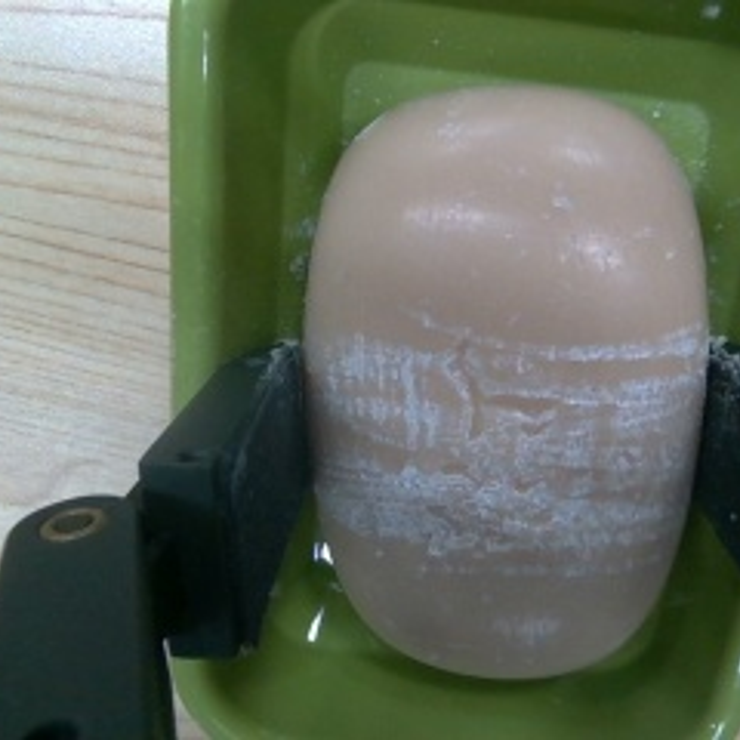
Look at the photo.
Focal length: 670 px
(1) Is the pinkish-beige oval soap bar too wide to grasp if the fingers open to 20 millimetres?
(a) Yes (b) No
Solution: a
(2) left or right: which way must the pinkish-beige oval soap bar shift to be centred horizontally in the frame?
(a) right (b) left
Solution: b
